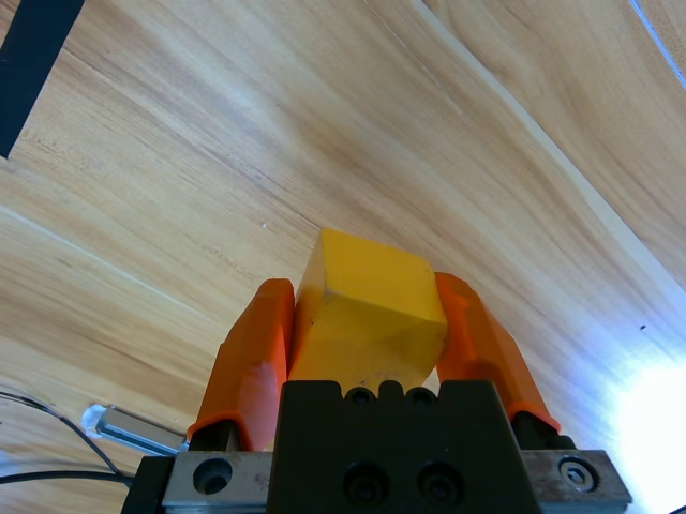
The distance from the yellow cube at pixel (367, 310) to pixel (46, 185) is twenty-one centimetres.
Measured from the camera, pixel (653, 50) is twenty-one centimetres away.
From the camera's viewpoint, the closer of pixel (80, 395) and the yellow cube at pixel (367, 310) is the yellow cube at pixel (367, 310).
